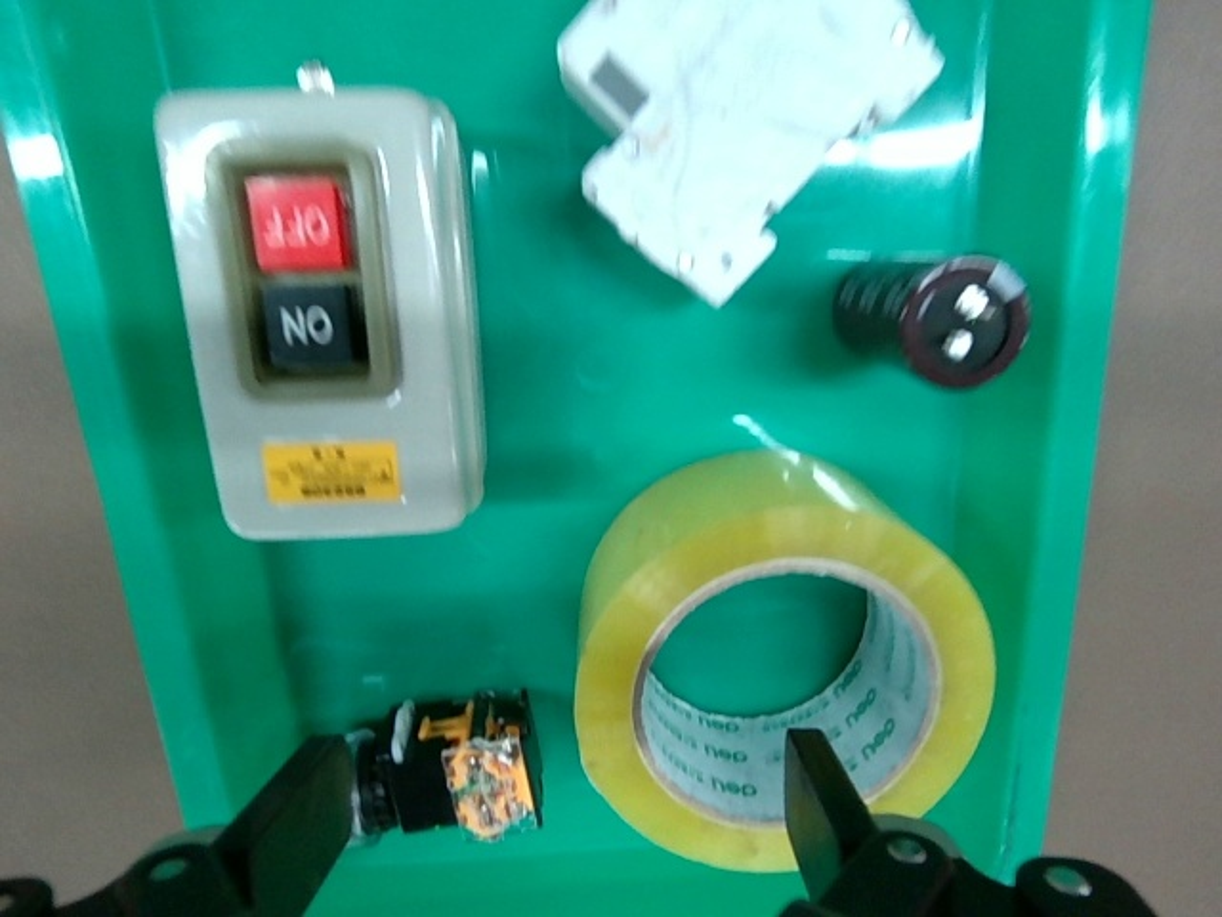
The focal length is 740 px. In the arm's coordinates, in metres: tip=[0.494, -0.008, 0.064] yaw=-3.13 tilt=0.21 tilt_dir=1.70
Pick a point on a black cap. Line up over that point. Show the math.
Black cap: at (946, 321)
Spot straight below the gripper: (574, 681)
Error right in the image: about 0.086 m
Error up in the image: about 0.089 m
Image right, in the arm's axes = (cos(yaw), sin(yaw)) = (cos(-3.13), sin(-3.13)) = (-1.000, -0.012)
Image up, in the arm's axes = (-sin(yaw), cos(yaw)) = (0.012, -1.000)
Move = error right * image right + error up * image up = 0.086 * (-1.000, -0.012) + 0.089 * (0.012, -1.000) = (-0.085, -0.090) m
New position = tip + move = (0.494, -0.008) + (-0.085, -0.090) = (0.409, -0.098) m
Length of the move = sqrt((-0.085)^2 + (-0.090)^2) = 0.124 m
Lined up already (within 0.02 m)? 0.124 >= 0.02, so no
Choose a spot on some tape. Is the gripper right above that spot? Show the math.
Tape: at (650, 633)
Spot straight below the gripper: (574, 681)
Error right in the image: about 0.019 m
Error up in the image: about 0.013 m
Image right, in the arm's axes = (cos(yaw), sin(yaw)) = (cos(-3.13), sin(-3.13)) = (-1.000, -0.012)
Image up, in the arm's axes = (-sin(yaw), cos(yaw)) = (0.012, -1.000)
Move = error right * image right + error up * image up = 0.019 * (-1.000, -0.012) + 0.013 * (0.012, -1.000) = (-0.019, -0.013) m
New position = tip + move = (0.494, -0.008) + (-0.019, -0.013) = (0.475, -0.021) m
Length of the move = sqrt((-0.019)^2 + (-0.013)^2) = 0.023 m
Lined up (within 0.02 m)? 0.023 >= 0.02, so no
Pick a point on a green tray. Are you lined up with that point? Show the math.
Green tray: at (575, 402)
Spot straight below the gripper: (574, 681)
Error right in the image: about 0.001 m
Error up in the image: about 0.063 m
Image right, in the arm's axes = (cos(yaw), sin(yaw)) = (cos(-3.13), sin(-3.13)) = (-1.000, -0.012)
Image up, in the arm's axes = (-sin(yaw), cos(yaw)) = (0.012, -1.000)
Move = error right * image right + error up * image up = 0.001 * (-1.000, -0.012) + 0.063 * (0.012, -1.000) = (0.000, -0.063) m
New position = tip + move = (0.494, -0.008) + (0.000, -0.063) = (0.494, -0.071) m
Length of the move = sqrt(0.000^2 + (-0.063)^2) = 0.063 m
Lined up (within 0.02 m)? 0.063 >= 0.02, so no
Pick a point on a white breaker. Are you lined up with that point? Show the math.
White breaker: at (736, 125)
Spot straight below the gripper: (574, 681)
Error right in the image: about 0.041 m
Error up in the image: about 0.132 m
Image right, in the arm's axes = (cos(yaw), sin(yaw)) = (cos(-3.13), sin(-3.13)) = (-1.000, -0.012)
Image up, in the arm's axes = (-sin(yaw), cos(yaw)) = (0.012, -1.000)
Move = error right * image right + error up * image up = 0.041 * (-1.000, -0.012) + 0.132 * (0.012, -1.000) = (-0.039, -0.132) m
New position = tip + move = (0.494, -0.008) + (-0.039, -0.132) = (0.455, -0.140) m
Length of the move = sqrt((-0.039)^2 + (-0.132)^2) = 0.138 m
Lined up (within 0.02 m)? 0.138 >= 0.02, so no
